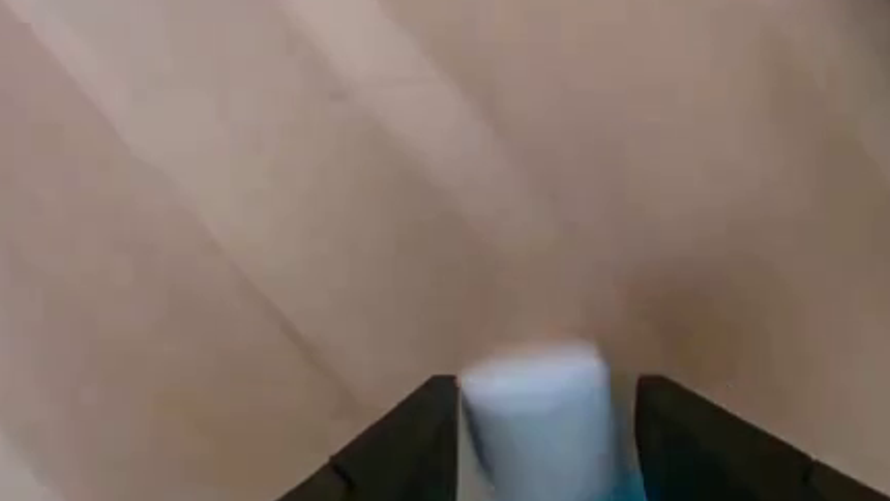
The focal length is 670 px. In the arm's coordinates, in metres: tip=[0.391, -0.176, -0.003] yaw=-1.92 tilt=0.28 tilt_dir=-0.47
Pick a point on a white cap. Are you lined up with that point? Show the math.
White cap: pixel (532, 392)
Going straight down, the gripper lands at: (556, 404)
Offset right in the picture ≈ -0.005 m
Offset up in the picture ≈ 0.004 m
Picture right, in the arm's axes = (cos(yaw), sin(yaw)) = (cos(-1.92), sin(-1.92)) = (-0.342, -0.940)
Picture up, in the arm's axes = (-sin(yaw), cos(yaw)) = (0.940, -0.342)
Move = offset right × picture right + offset up × picture up = -0.005 × (-0.342, -0.940) + 0.004 × (0.940, -0.342) = (0.005, 0.003) m
Target = tip + move = (0.391, -0.176) + (0.005, 0.003) = (0.396, -0.173) m
Length of the move = √(0.005² + 0.003²) = 0.006 m
Lined up (within 0.02 m)? 0.006 < 0.02, so yes
